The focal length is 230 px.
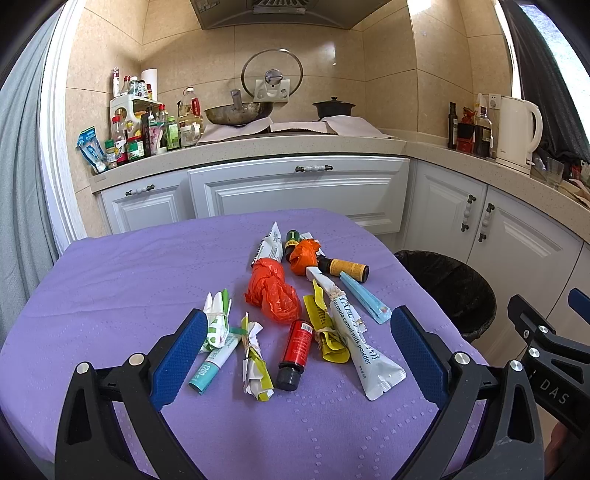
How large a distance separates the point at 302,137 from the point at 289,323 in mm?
614

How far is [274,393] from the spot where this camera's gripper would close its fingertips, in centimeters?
10.1

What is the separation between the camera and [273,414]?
0.149 m

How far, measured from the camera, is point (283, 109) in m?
1.087

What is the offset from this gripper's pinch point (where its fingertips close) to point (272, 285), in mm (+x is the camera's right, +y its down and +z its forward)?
(-27, 6, 110)

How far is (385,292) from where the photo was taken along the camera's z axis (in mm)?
275

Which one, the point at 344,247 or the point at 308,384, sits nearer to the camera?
the point at 308,384

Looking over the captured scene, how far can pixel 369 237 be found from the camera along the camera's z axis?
40.9cm

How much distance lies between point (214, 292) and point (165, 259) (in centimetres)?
15.2

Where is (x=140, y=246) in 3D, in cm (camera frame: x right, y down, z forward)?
(-34.2, -0.2, 40.3)

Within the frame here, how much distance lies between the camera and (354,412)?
0.147 meters

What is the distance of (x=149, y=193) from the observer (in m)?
0.638

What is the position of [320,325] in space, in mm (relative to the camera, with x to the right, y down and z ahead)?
(23, 79, 222)

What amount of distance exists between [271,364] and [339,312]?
0.268 feet

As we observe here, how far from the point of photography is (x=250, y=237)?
423 millimetres

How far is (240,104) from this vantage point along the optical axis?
2.245 ft

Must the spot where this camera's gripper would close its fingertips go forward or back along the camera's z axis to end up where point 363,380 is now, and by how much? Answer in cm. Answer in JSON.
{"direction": "forward", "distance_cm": 3.6}

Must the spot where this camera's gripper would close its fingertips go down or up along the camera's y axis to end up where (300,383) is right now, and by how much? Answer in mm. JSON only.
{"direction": "down", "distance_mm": 86}

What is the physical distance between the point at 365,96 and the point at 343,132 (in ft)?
2.315

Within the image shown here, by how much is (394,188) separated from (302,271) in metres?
0.653

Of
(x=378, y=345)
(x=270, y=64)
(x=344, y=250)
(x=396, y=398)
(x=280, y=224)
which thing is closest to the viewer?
(x=396, y=398)

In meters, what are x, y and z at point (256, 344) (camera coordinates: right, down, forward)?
(-0.041, 0.096, 0.208)

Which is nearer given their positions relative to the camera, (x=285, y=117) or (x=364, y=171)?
(x=364, y=171)

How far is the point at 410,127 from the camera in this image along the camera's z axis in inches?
32.99

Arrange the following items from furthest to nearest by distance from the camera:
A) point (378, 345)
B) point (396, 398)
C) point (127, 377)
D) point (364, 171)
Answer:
point (364, 171)
point (378, 345)
point (396, 398)
point (127, 377)

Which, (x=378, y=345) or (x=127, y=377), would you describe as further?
(x=378, y=345)

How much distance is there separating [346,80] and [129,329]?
4.821 ft
